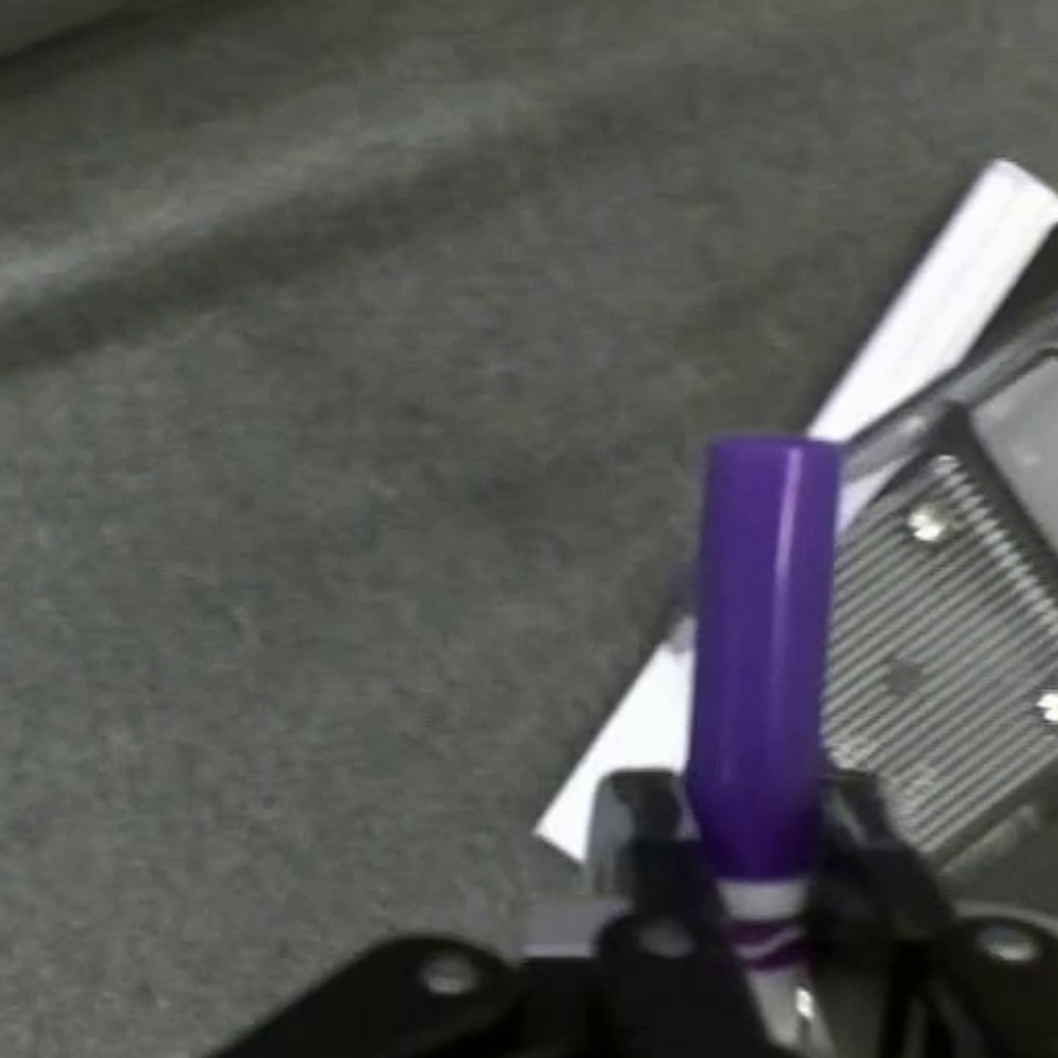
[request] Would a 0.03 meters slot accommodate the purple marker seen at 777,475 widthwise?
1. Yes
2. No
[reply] 1.
